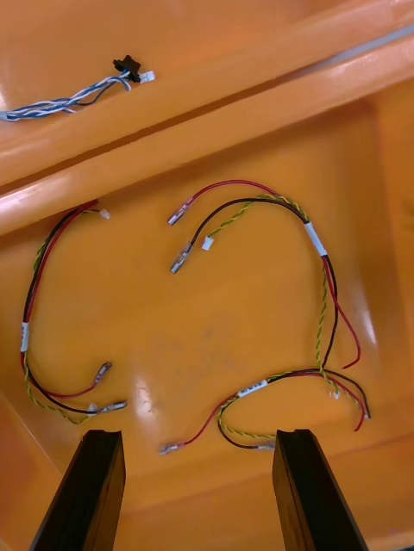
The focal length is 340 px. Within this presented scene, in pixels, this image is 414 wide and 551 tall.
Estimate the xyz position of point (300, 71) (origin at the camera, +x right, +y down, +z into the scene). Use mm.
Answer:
(39, -79, 130)

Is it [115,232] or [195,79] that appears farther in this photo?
[115,232]

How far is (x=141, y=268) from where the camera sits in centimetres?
22.1

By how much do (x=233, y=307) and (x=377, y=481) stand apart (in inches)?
7.44

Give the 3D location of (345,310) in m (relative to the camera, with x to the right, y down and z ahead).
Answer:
(0.103, 0.025, 0.239)

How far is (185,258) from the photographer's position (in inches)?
8.60

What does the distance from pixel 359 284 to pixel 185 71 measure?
17.6cm

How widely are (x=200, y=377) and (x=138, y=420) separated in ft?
0.206

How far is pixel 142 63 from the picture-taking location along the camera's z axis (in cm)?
18.0

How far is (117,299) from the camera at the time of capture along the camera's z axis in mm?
228

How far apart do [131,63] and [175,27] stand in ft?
0.095

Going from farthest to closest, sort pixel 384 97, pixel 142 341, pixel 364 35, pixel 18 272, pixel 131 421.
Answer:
pixel 131 421, pixel 142 341, pixel 18 272, pixel 384 97, pixel 364 35

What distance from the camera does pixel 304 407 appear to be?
269 mm

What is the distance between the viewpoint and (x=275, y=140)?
19.7 cm

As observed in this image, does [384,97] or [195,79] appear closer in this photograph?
[195,79]

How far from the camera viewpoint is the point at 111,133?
0.441ft

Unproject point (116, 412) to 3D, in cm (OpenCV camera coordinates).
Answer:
(-6.5, 10.7, 26.2)

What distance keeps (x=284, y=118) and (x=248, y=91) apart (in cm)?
1.7

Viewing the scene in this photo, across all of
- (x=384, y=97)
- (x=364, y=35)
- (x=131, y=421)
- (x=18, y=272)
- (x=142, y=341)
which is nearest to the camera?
(x=364, y=35)

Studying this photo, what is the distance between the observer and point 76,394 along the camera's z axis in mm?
253

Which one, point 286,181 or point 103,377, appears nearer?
point 286,181

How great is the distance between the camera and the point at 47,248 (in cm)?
21.3

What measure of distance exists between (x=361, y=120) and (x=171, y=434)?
0.259 metres
